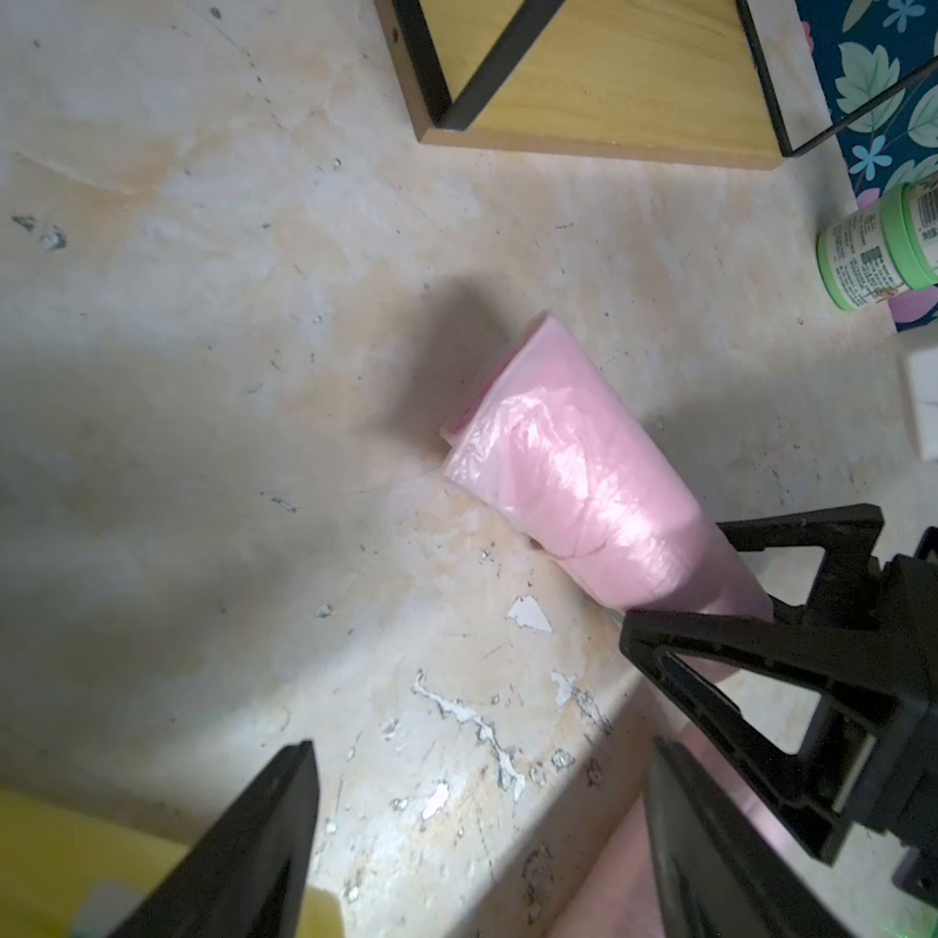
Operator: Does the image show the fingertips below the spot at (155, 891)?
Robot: no
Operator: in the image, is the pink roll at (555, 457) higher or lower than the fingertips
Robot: higher
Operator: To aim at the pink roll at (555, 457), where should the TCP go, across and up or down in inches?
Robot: right 0.7 inches / up 0.9 inches
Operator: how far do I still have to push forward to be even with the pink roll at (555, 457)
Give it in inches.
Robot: 2.9 inches
